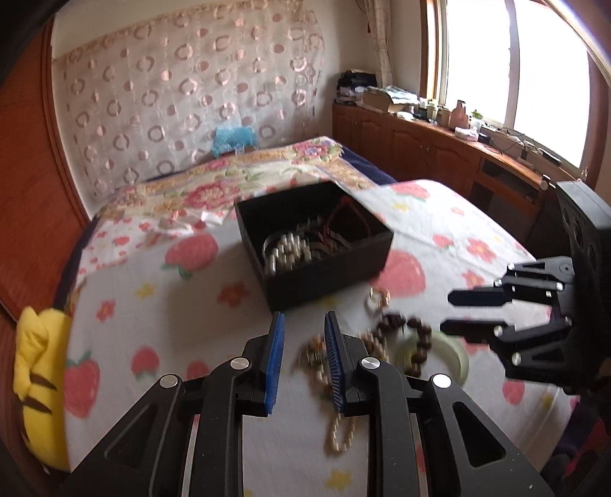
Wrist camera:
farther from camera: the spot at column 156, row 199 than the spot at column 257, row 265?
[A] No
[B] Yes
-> [B] Yes
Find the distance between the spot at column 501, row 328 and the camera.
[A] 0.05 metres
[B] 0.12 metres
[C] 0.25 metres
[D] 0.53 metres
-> [B] 0.12 metres
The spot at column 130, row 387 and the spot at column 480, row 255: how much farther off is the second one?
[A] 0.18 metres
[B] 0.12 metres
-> [B] 0.12 metres
